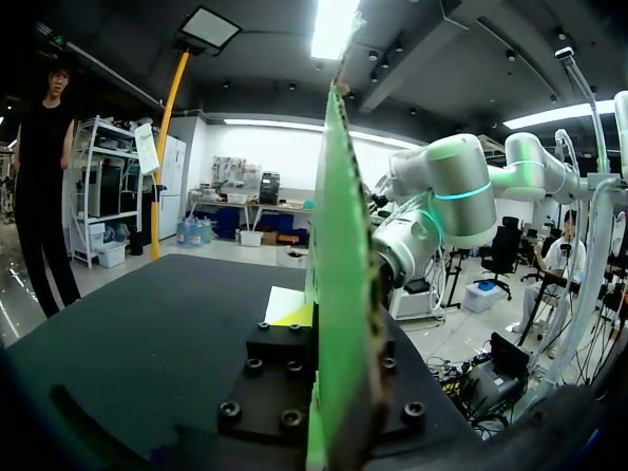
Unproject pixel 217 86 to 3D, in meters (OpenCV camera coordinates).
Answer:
(-2.230, -3.348, 3.883)

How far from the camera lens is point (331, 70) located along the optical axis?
123.48 inches

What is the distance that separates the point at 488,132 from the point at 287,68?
4197mm

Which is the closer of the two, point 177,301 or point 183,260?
point 177,301

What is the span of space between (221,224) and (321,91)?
3525mm

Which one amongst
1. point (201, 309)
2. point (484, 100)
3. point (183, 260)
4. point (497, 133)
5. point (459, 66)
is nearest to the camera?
point (201, 309)

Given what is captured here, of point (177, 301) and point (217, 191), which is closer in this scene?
point (177, 301)

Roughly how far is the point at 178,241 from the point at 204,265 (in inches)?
136.41

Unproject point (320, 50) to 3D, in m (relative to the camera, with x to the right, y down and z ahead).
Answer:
(0.047, -1.915, 1.721)

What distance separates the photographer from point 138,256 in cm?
246.8

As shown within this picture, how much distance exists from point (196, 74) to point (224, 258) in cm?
379.1

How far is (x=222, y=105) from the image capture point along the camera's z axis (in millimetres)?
4023

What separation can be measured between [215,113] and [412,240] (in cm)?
516.8

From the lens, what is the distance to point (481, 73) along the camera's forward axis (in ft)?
6.25

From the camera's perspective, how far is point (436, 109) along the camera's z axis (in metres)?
3.69

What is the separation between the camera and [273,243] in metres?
4.29

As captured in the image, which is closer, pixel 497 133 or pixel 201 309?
pixel 201 309

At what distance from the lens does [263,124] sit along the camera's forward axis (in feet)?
14.93

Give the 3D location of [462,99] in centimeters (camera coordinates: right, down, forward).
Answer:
(278.9, -251.7, 290.4)

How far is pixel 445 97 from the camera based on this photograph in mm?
3068

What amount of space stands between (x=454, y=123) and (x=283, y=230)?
4.74m

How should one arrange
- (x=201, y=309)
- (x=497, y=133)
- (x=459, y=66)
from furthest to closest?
(x=497, y=133) → (x=459, y=66) → (x=201, y=309)

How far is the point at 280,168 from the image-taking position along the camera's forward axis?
474.6 centimetres
